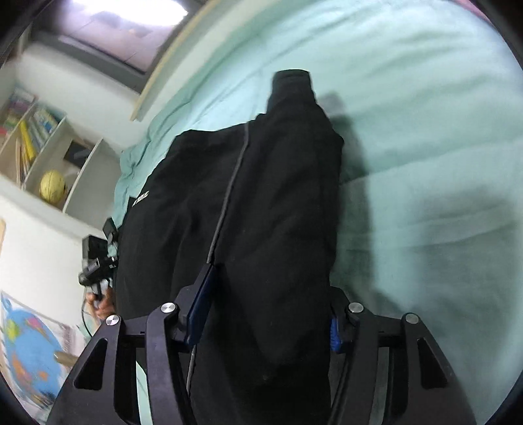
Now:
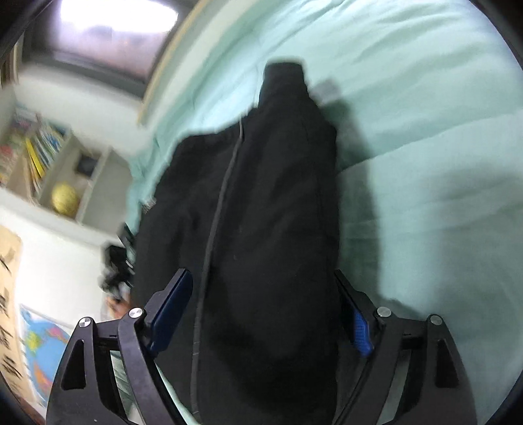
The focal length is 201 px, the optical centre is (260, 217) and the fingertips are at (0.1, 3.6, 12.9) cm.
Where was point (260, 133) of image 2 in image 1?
[267, 139]
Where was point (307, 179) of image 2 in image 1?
[311, 188]
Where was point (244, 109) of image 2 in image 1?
[244, 113]
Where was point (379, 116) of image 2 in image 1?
[382, 134]
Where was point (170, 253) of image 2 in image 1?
[165, 251]
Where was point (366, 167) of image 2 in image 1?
[369, 181]
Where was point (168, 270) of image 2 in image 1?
[161, 268]
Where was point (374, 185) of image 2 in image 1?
[377, 200]
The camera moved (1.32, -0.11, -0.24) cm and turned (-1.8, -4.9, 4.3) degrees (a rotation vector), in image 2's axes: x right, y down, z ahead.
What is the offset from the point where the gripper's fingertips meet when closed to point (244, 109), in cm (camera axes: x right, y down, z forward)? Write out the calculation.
In image 1: (244, 113)
Lens distortion: too large to triangulate
Estimated depth ~ 27.7 cm
Right of the camera ~ -2.6 cm
Down from the camera ~ -16.7 cm
Offset = (right, down, depth) - fingertips = (-2.6, -16.7, 27.7) - (0.1, 3.6, 12.9) = (-2.7, -20.3, 14.8) cm
Would the fingertips close on that exact spot? no
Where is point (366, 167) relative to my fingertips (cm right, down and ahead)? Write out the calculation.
In image 1: (369, 181)
Lens distortion: large, but it has little effect on this depth
Without the rotation = (369, 181) rotated by (1.8, 4.9, -4.3) degrees = (390, 163)
Shift in x = 390 - 366 = 24 px
Pixels from centre = 390 - 260 = 130 px
Depth = (focal length * move right - pixels from centre * move ahead) / shift = (201 * 1.32 - 130 * (-0.24)) / 24 = (265.32 - (-31.2)) / 24 = 296.52 / 24 = 12.4 cm
Right of the camera ~ 7.5 cm
Down from the camera ~ -3.5 cm
Offset = (right, down, depth) - fingertips = (7.5, -3.5, 12.4) - (0.1, 3.6, 12.9) = (7.4, -7.1, -0.5) cm
Would the fingertips close on that exact spot? no
